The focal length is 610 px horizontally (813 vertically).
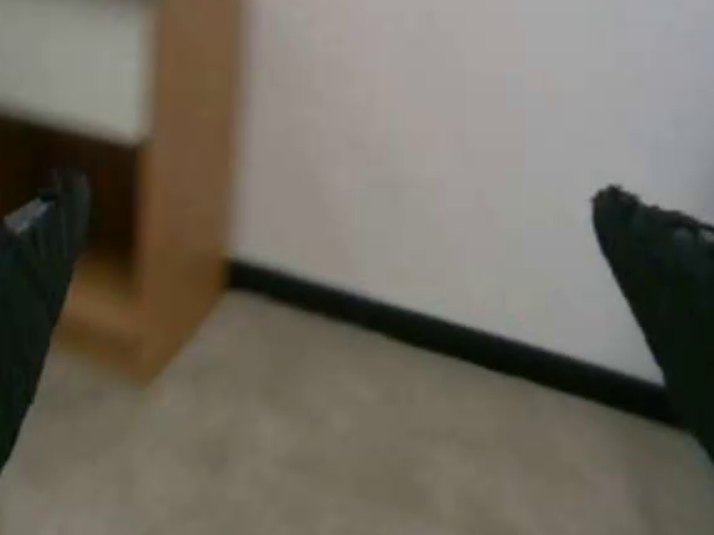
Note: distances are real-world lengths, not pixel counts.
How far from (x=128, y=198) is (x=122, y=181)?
1.04 inches

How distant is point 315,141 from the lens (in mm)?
1039

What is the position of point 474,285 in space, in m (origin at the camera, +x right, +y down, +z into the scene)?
(0.192, 0.020, 1.042)

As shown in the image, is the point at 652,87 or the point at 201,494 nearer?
the point at 201,494

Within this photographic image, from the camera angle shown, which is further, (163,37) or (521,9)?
(521,9)

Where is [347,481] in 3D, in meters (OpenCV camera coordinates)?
(-0.015, 0.201, 0.784)

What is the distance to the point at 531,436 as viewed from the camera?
3.083ft

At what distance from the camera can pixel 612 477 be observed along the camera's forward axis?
90.2 cm

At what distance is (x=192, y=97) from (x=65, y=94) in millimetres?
176

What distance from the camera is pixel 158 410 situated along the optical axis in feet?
2.66

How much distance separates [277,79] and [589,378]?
636 millimetres

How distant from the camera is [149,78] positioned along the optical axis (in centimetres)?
72.4

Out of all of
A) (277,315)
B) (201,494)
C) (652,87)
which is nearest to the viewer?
(201,494)

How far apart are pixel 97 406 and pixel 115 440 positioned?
0.06 meters

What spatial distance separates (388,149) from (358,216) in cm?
10.2

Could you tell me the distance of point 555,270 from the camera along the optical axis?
101.4 centimetres

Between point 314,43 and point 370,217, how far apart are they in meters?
0.24

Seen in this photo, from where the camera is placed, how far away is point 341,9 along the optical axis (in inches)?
38.77

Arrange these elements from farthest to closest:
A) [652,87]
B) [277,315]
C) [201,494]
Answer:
[277,315]
[652,87]
[201,494]

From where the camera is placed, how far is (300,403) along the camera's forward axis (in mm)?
891

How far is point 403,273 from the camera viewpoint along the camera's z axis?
1060 mm

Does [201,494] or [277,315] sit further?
[277,315]

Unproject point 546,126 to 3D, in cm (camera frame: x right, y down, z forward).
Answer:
(29.1, -16.6, 96.7)
